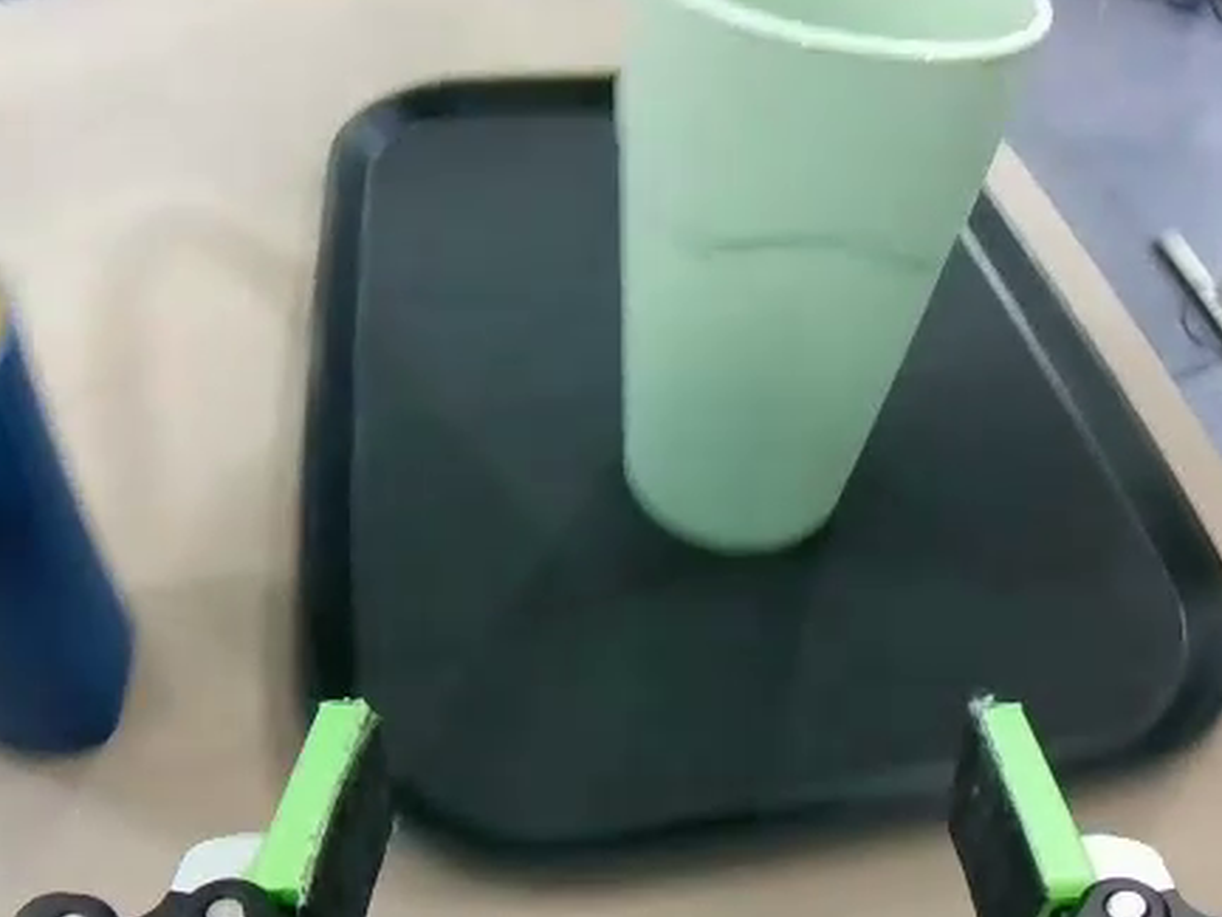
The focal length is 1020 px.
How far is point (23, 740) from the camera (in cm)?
21.1
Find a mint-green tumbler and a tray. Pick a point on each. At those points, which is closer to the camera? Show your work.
Mint-green tumbler: at (825, 49), depth ≈ 15.8 cm
Tray: at (582, 681), depth ≈ 25.0 cm
Comparison: 15.8 < 25.0
Closer to the camera: mint-green tumbler
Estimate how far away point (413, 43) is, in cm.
47.8
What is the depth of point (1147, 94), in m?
2.508
